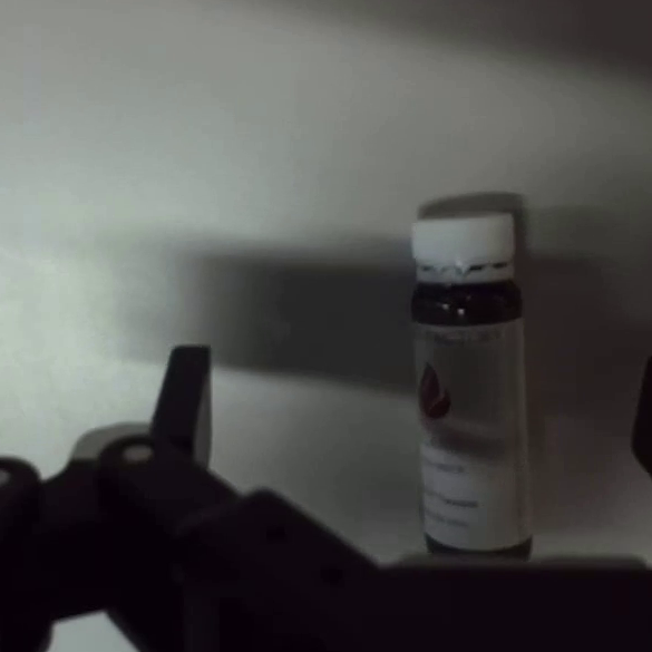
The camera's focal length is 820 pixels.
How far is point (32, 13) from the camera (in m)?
0.18
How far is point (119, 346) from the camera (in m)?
0.20
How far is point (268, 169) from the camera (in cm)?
18.8
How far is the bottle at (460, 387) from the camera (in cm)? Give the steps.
True size ≈ 2.2 cm
Opposite edges: (418, 389), (522, 385)
Size in pixels = √((522 - 418)² + (389 - 385)²) = 104 px
Distance = focal length · true size / size in pixels = 820 · 2.2 / 104 = 17.3 cm
